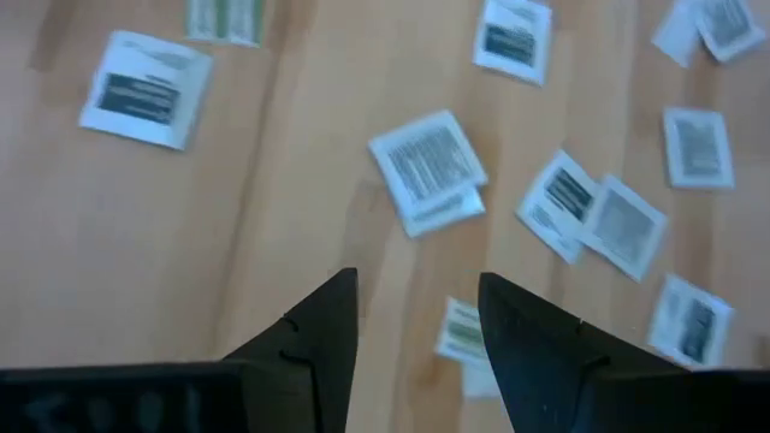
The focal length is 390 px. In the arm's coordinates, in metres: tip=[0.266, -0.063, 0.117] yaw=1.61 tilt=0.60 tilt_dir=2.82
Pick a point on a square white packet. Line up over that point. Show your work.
Square white packet: at (699, 154)
Spot straight below the gripper: (360, 294)
Gap right in the picture ≈ 0.243 m
Gap up in the picture ≈ 0.099 m
Picture right, in the arm's axes = (cos(yaw), sin(yaw)) = (cos(1.61), sin(1.61)) = (-0.039, 0.999)
Picture up, in the arm's axes = (-sin(yaw), cos(yaw)) = (-0.999, -0.039)
Move = gap right · picture right + gap up · picture up = 0.243 · (-0.039, 0.999) + 0.099 · (-0.999, -0.039) = (-0.108, 0.239) m
Target = tip + move = (0.266, -0.063) + (-0.108, 0.239) = (0.158, 0.176) m
Distance to move = √((-0.108)² + 0.239²) = 0.262 m
Lined up already (within 0.02 m)? 0.262 ≥ 0.02, so no
